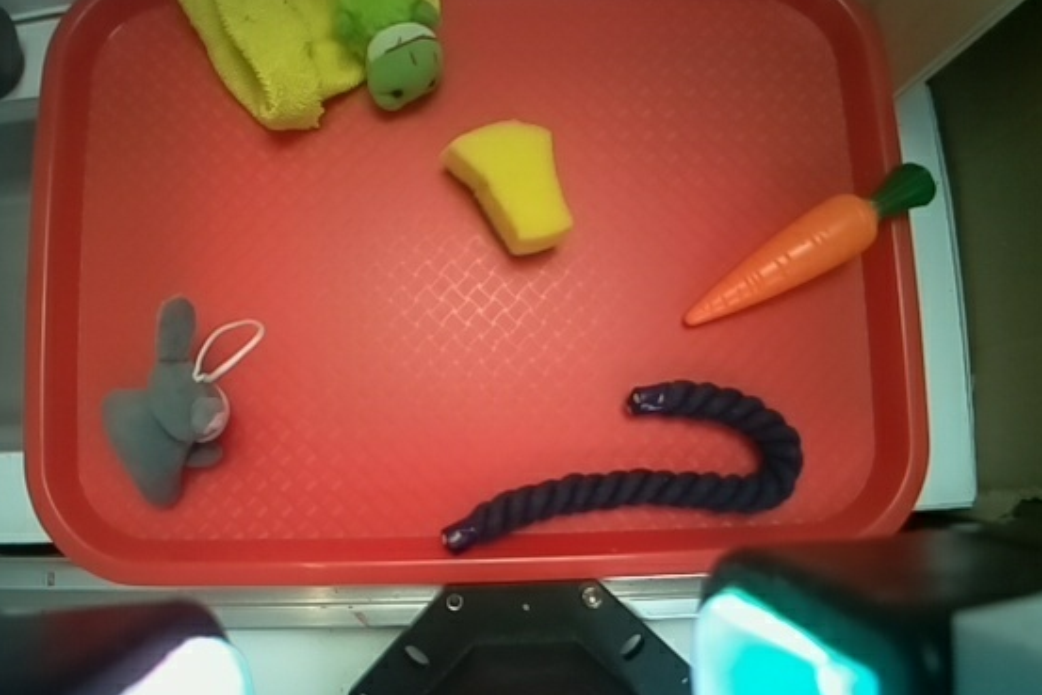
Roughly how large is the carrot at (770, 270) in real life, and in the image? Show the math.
True size ≈ 13.9 cm
Opposite edges: (684, 322), (930, 175)
Size in the image = √((930 − 684)² + (322 − 175)²) = 287 px
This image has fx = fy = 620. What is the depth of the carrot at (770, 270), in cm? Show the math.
Distance from the camera = focal length × true size ÷ size in the image = 620 × 13.9 ÷ 287 = 30.0 cm
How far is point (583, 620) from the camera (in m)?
0.277
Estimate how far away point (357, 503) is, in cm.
29.5
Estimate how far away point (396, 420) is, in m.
0.298
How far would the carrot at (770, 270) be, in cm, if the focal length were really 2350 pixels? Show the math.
Distance from the camera = focal length × true size ÷ size in the image = 2350 × 13.9 ÷ 287 = 113.8 cm
